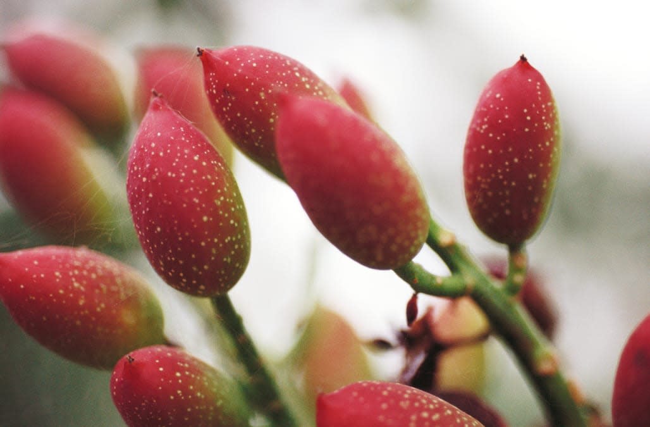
object width the red pistachio hull @ <185, 205> ... 0.4 in
viewer distance to the green stem @ <505, 325> ... 5.1 in
length of the red pistachio hull @ <185, 205> ... 0.9 in
